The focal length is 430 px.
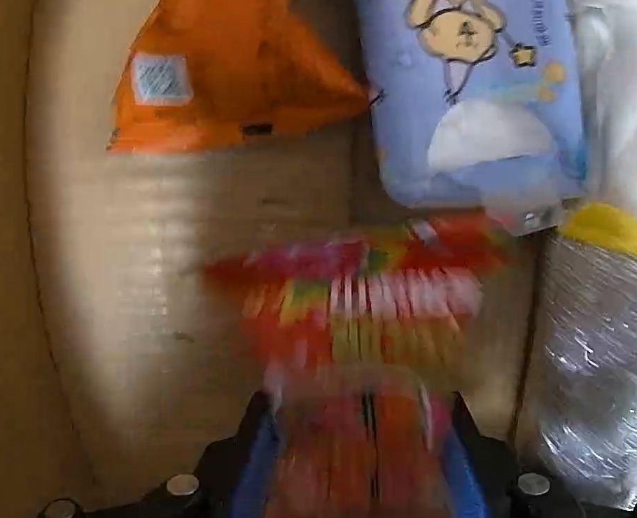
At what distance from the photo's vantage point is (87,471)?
0.15m

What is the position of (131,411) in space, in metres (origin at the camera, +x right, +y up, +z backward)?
(-0.077, -0.060, -0.154)

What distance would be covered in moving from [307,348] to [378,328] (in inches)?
0.70

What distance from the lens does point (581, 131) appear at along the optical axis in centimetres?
11.4

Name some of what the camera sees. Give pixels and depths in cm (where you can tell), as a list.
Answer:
- crumpled orange foil packet (239,10)
- cartoon animal (466,51): 10.5 cm
- red floral wet-wipe packet (365,339): 10.2 cm

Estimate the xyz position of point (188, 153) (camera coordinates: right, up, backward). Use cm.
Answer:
(-4.3, 3.5, -13.3)

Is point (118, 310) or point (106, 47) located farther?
point (118, 310)

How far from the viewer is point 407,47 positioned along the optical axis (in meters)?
0.10

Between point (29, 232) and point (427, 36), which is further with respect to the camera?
point (29, 232)

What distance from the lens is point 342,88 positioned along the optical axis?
10.5cm

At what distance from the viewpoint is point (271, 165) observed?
0.14 meters

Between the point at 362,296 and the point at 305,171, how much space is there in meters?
0.06

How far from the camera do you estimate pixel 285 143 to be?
0.442 feet

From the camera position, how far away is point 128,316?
0.14 meters

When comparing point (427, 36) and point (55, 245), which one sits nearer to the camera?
point (427, 36)

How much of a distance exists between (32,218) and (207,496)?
115mm

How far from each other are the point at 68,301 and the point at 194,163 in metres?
0.07

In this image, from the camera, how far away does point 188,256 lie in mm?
142
